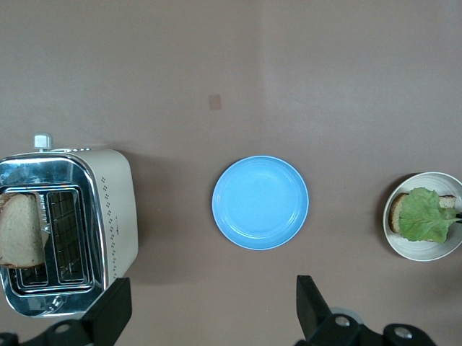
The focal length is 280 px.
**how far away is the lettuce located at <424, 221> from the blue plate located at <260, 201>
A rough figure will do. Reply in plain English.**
Straight line: 34 cm.

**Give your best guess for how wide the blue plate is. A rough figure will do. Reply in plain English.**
Around 20 cm, I'd say.

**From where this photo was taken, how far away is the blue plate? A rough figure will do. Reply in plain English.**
Looks like 59 cm.

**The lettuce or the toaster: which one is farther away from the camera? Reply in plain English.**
That's the lettuce.

